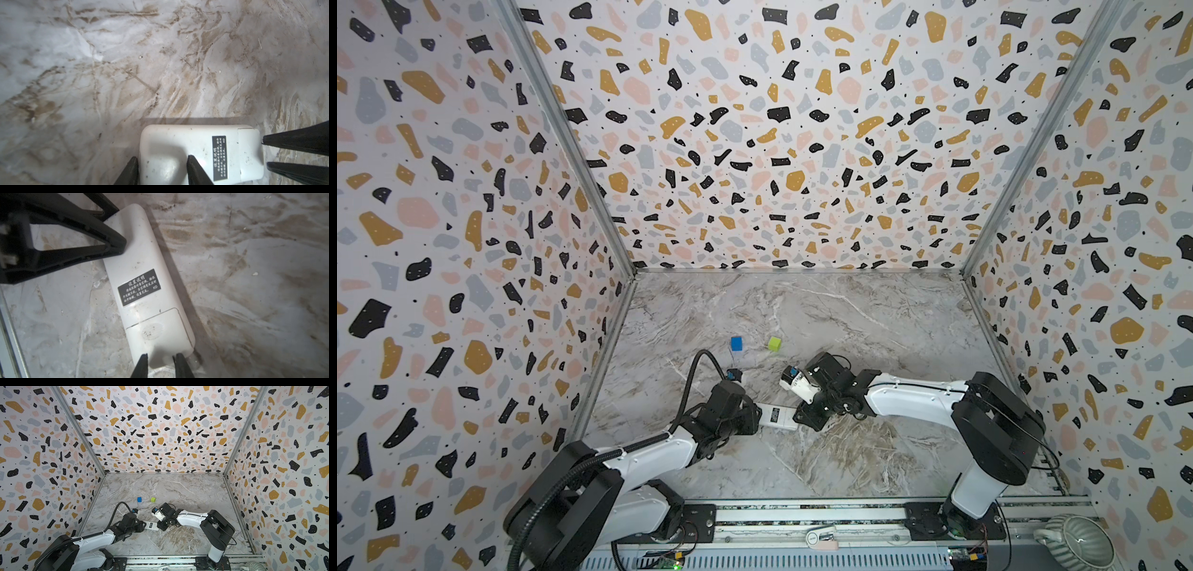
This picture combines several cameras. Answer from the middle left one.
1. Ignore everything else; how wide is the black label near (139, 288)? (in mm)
17
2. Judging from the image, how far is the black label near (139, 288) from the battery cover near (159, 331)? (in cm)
4
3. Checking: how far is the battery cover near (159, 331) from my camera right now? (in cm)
10
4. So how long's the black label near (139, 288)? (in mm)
37
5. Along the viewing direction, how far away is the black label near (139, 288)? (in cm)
11
